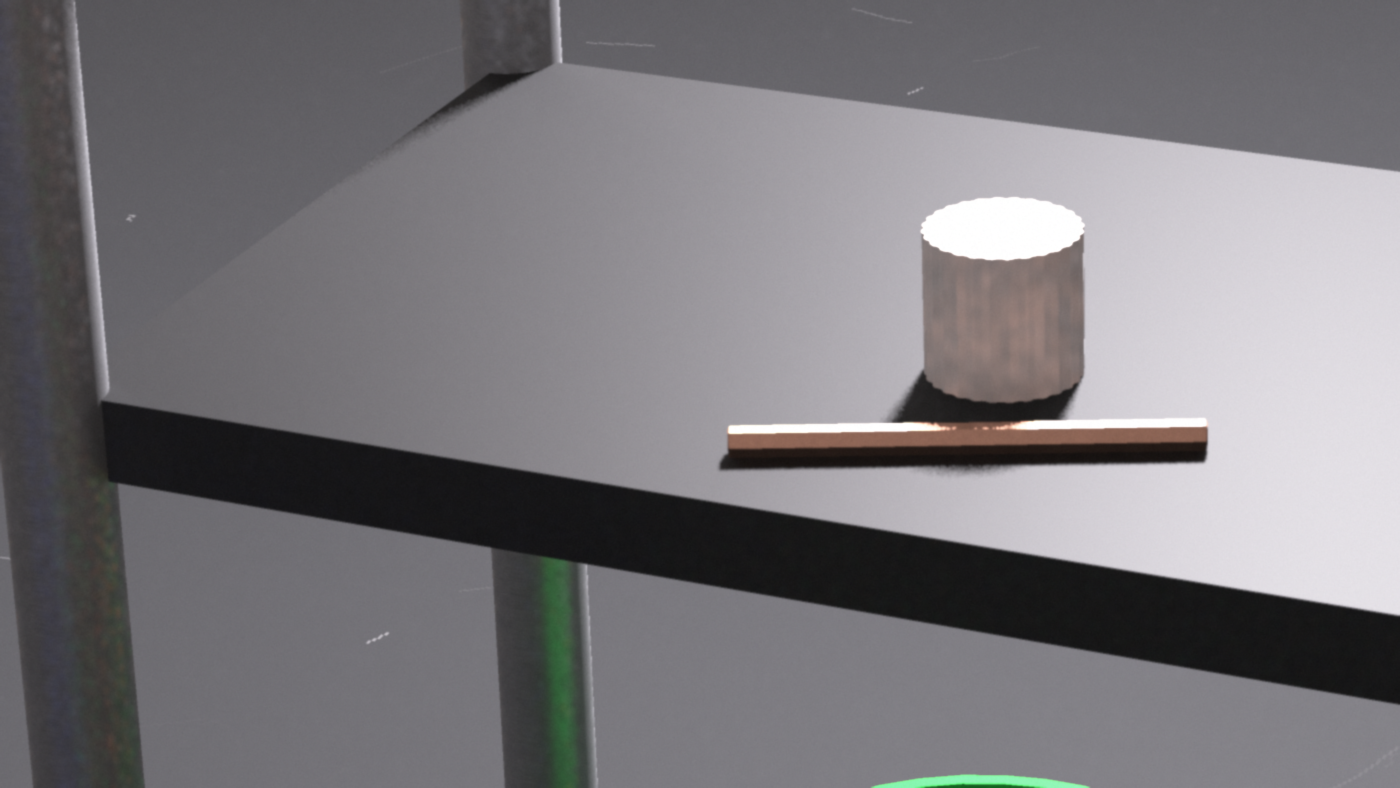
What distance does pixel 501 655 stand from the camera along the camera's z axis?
103.9 centimetres

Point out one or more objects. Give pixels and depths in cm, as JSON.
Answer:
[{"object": "cap", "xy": [1003, 299], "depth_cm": 82.9}]

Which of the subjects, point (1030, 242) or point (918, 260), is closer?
point (1030, 242)

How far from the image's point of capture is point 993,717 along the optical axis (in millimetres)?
1210

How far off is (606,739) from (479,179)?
29.8cm

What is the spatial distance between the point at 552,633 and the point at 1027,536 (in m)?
0.26

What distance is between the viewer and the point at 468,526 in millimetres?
828

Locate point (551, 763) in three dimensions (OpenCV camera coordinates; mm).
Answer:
(-30, 74, 1044)

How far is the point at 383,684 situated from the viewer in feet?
4.06

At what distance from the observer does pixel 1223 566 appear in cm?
77.9

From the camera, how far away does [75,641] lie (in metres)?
0.86

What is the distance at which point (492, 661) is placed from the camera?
4.086 feet

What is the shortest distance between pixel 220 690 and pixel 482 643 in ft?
0.21

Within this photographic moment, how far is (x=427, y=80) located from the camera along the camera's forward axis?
161.2 cm

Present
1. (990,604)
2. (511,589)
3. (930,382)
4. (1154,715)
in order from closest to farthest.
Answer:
(990,604) < (930,382) < (511,589) < (1154,715)

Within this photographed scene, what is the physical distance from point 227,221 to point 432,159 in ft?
1.88

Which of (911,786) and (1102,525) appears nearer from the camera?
(1102,525)

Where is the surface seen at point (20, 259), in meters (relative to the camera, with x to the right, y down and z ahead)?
(-0.109, -0.022, 0.834)
